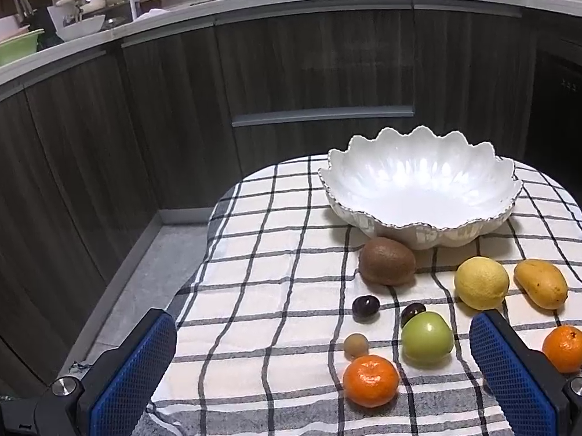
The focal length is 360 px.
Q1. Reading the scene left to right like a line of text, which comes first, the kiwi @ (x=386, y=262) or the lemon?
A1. the kiwi

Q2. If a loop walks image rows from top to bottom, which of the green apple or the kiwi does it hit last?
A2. the green apple

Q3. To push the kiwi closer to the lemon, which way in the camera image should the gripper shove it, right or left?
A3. right

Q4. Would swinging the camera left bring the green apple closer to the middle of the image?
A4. no

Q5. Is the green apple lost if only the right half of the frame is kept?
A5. no

